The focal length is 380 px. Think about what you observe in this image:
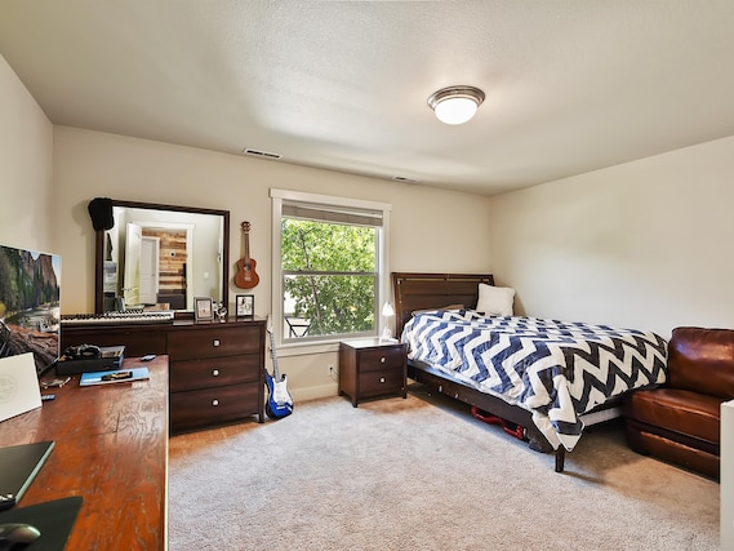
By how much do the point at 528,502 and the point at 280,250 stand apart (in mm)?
2846

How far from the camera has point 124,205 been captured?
10.2ft

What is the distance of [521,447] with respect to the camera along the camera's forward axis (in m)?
2.77

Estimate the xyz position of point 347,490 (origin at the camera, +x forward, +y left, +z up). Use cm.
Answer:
(221, 11, -124)

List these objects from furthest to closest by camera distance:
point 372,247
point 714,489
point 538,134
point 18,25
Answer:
1. point 372,247
2. point 538,134
3. point 714,489
4. point 18,25

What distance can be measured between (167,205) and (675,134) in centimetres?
411

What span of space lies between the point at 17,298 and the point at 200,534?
4.42ft

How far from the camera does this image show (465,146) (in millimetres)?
3201

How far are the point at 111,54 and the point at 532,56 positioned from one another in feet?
7.04

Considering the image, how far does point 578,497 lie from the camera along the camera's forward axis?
212 centimetres

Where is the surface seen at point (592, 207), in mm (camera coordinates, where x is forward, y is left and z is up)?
(3862, -2347, 710)

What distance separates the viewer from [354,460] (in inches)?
102

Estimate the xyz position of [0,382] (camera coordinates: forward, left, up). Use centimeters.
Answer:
(134, 123, -36)

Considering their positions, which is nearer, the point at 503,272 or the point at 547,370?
the point at 547,370

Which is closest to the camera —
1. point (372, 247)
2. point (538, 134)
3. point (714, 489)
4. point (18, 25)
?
point (18, 25)

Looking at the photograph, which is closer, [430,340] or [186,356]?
[186,356]

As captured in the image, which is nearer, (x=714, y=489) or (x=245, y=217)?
(x=714, y=489)

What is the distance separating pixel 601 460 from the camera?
2.56 m

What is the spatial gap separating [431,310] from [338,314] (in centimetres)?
110

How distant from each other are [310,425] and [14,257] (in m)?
2.24

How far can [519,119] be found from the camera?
8.65ft

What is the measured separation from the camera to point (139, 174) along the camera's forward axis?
3215 millimetres

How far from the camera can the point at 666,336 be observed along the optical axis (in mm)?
3230
